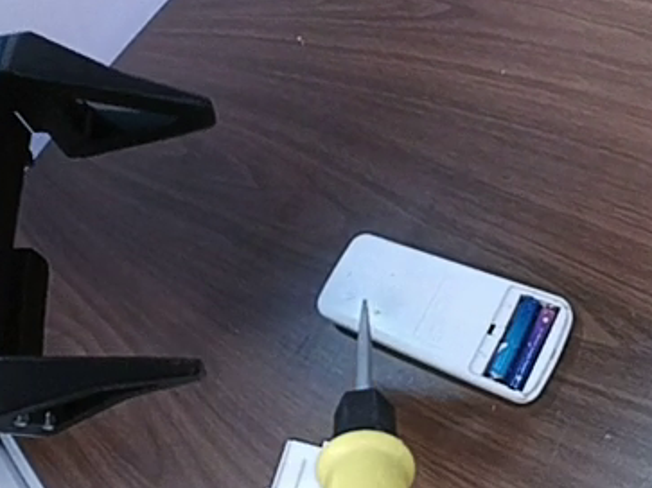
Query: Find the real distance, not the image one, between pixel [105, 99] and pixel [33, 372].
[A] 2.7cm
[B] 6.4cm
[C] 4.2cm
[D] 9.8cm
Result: [D] 9.8cm
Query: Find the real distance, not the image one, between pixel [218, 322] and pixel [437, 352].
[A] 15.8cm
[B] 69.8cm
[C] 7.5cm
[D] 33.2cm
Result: [A] 15.8cm
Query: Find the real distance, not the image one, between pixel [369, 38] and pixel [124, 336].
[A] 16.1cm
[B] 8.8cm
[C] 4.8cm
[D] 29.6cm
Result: [D] 29.6cm
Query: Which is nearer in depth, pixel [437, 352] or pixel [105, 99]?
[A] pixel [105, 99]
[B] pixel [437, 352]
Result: [A] pixel [105, 99]
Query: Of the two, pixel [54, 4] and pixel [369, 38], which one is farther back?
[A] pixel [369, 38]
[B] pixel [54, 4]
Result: [B] pixel [54, 4]
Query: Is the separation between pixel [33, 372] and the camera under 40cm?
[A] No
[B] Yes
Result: [B] Yes
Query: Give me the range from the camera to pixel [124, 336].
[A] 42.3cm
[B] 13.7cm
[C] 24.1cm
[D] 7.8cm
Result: [A] 42.3cm
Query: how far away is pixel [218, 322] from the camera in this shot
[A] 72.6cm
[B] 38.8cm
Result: [B] 38.8cm
